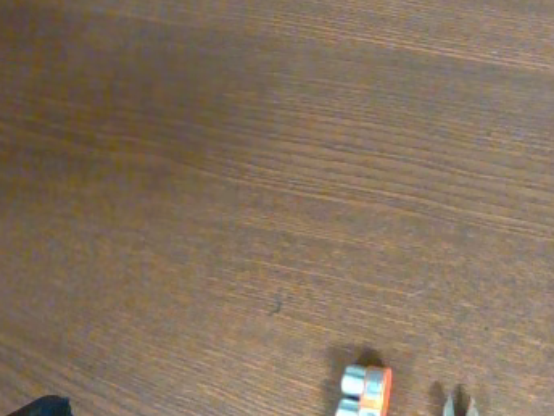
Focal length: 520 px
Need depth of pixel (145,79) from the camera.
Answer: I'd say 14.5 inches.
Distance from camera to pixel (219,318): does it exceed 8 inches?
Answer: yes
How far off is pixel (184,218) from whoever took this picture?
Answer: It's roughly 12.8 inches from the lens.
